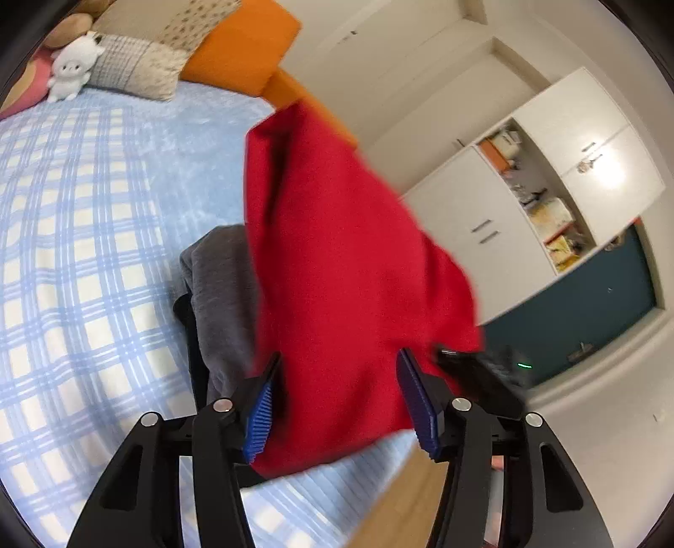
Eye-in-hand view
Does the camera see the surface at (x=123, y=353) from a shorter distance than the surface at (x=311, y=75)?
Yes
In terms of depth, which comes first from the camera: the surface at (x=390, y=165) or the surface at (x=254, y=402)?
The surface at (x=254, y=402) is closer.
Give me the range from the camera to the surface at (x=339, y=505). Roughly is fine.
Somewhere near 24cm.
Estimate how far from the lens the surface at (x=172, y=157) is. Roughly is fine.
Around 34cm.
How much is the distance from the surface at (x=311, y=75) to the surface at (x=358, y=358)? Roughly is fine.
Around 171cm, point to point.
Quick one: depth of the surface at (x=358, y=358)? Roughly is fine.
Roughly 14cm from the viewpoint.
